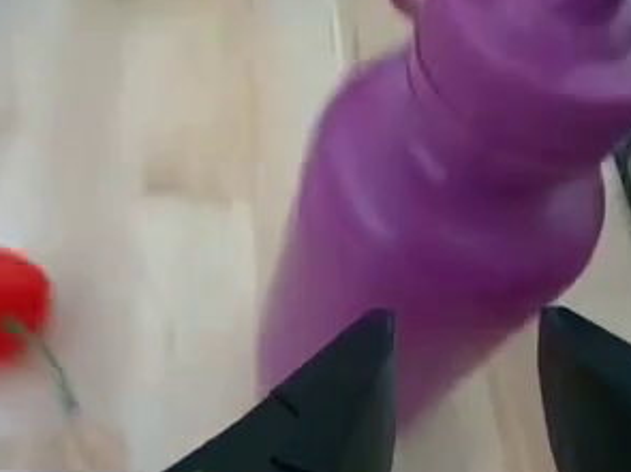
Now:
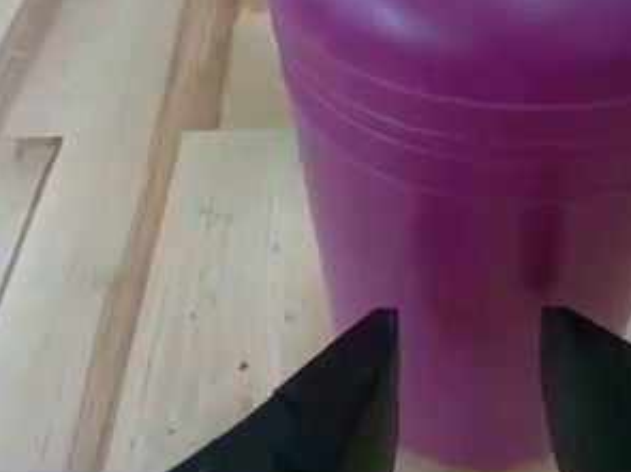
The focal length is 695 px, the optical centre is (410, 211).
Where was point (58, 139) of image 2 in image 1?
out of view
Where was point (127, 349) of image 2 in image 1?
out of view
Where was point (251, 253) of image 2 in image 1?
[16, 23]
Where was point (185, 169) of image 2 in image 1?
out of view
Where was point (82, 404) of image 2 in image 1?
out of view
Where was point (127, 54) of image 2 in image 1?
out of view
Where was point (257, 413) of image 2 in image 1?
on the gripper
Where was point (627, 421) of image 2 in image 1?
on the gripper
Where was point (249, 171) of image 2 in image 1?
out of view
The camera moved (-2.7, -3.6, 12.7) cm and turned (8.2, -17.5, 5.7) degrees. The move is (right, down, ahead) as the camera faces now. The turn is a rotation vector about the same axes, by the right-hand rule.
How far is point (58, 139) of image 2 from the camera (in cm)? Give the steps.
In image 1: out of view, so can't triangulate
Depth ≈ 25.3 cm
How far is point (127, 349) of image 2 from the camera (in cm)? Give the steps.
In image 1: out of view, so can't triangulate
Depth ≈ 19.8 cm
